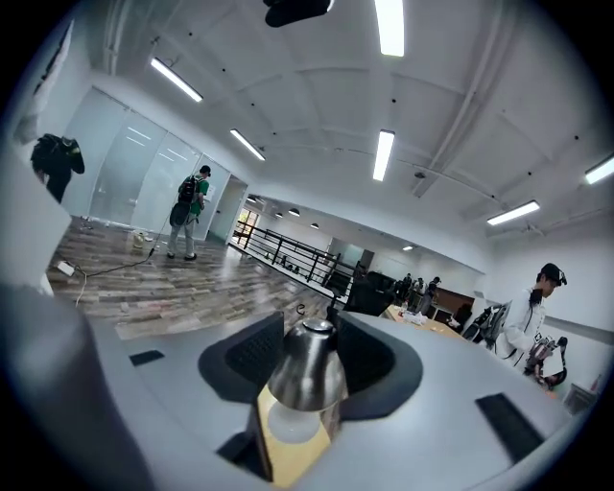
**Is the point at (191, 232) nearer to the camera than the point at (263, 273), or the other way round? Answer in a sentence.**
That would be the point at (191, 232).

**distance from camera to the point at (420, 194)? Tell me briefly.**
Approximately 3.07 meters.

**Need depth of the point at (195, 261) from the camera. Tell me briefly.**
Somewhere near 2.49 meters.

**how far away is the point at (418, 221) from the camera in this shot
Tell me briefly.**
Depth: 3.21 meters.

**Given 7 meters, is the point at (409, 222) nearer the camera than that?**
yes

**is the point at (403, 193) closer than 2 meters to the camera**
no

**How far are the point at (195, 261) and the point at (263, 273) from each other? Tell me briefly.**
About 1.65 meters.

